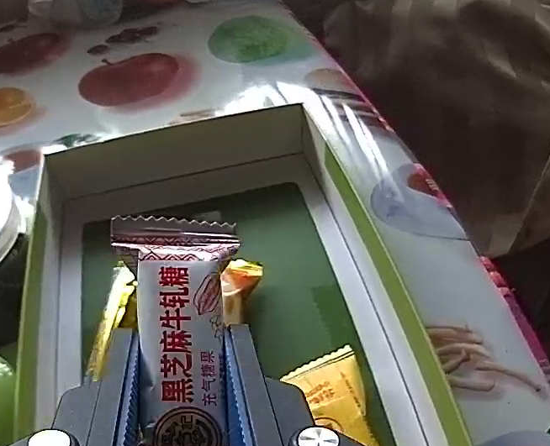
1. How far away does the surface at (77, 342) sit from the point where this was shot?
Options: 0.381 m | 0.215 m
0.215 m
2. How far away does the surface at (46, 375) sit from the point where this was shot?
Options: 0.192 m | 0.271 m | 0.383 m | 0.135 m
0.192 m
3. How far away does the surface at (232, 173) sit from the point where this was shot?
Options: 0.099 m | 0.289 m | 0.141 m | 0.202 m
0.289 m
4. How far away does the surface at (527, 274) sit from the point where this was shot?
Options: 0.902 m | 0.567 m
0.567 m
